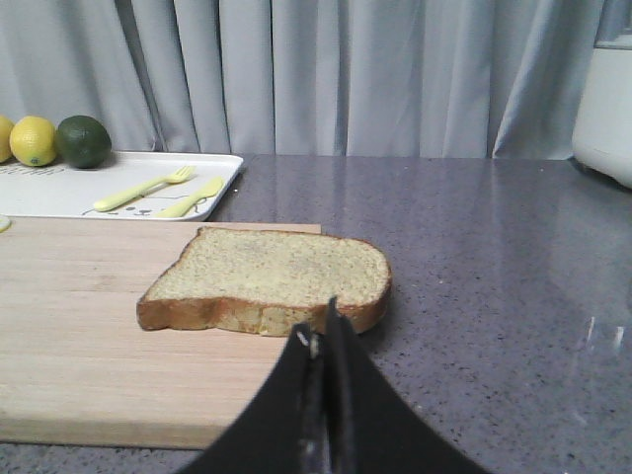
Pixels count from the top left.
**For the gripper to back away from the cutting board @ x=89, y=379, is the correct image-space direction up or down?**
up

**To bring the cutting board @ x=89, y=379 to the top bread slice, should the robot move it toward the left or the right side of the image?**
right

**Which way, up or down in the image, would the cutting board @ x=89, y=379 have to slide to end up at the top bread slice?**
up

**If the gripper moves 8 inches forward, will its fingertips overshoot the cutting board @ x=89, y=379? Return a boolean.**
true

